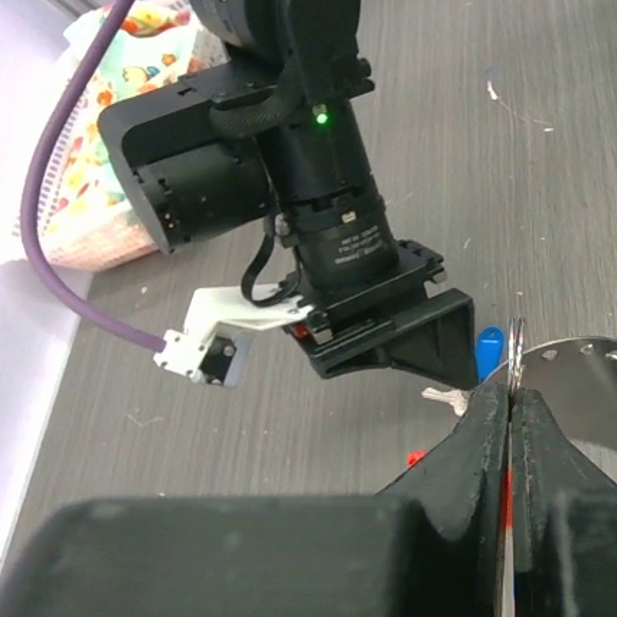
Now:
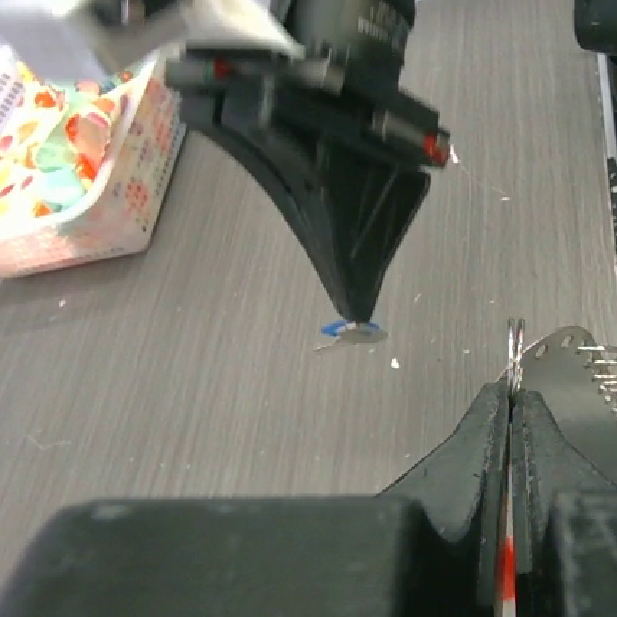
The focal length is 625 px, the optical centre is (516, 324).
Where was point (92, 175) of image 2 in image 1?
hidden
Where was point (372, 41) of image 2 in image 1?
moved
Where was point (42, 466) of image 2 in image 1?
[142, 442]
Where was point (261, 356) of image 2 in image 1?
hidden
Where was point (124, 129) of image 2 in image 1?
hidden
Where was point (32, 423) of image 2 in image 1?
[130, 403]
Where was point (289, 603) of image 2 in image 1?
on the gripper
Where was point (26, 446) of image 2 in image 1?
[127, 424]
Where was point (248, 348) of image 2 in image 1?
hidden
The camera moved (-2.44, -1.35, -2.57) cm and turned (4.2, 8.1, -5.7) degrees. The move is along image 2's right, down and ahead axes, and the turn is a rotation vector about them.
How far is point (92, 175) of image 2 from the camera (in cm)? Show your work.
Match in image 1: hidden, so can't triangulate
Depth by eye ≈ 58.8 cm
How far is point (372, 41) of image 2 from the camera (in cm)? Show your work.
Match in image 1: it moved, so can't triangulate
Depth by eye ≈ 24.4 cm
